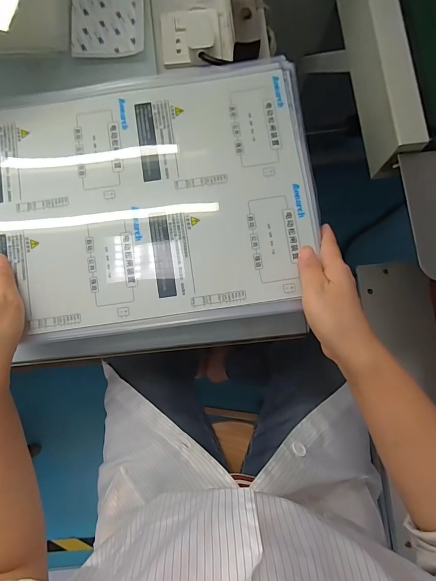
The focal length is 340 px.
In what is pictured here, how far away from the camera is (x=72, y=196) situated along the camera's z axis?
388 millimetres

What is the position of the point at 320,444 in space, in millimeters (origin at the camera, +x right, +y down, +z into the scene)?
(139, 214, 447)

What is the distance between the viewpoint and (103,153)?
401mm

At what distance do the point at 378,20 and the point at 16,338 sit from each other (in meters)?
0.623

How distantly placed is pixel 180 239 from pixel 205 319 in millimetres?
93

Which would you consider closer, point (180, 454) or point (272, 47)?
point (180, 454)

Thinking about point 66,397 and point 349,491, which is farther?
point 66,397

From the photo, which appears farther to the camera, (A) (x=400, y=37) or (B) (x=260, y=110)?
(A) (x=400, y=37)

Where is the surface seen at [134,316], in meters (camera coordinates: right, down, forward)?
(-0.093, 0.032, 0.361)

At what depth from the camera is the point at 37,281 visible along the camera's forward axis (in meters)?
0.364

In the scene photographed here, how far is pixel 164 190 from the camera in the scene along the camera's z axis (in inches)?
15.48

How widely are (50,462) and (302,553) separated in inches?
51.04

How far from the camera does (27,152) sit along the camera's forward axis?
1.310 feet

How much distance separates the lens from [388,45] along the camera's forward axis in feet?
1.701

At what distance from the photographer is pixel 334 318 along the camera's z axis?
30.7 cm

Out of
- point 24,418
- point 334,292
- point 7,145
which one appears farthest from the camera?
point 24,418

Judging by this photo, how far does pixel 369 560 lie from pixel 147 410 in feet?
1.024

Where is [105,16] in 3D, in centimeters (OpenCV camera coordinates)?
(-17.3, -40.2, 54.9)

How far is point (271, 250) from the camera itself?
381mm

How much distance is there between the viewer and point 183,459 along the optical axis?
0.398 m

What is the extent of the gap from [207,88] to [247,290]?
249 mm

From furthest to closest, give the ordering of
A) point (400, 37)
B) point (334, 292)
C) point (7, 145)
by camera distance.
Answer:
point (400, 37), point (7, 145), point (334, 292)

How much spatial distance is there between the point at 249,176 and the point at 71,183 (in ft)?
0.663
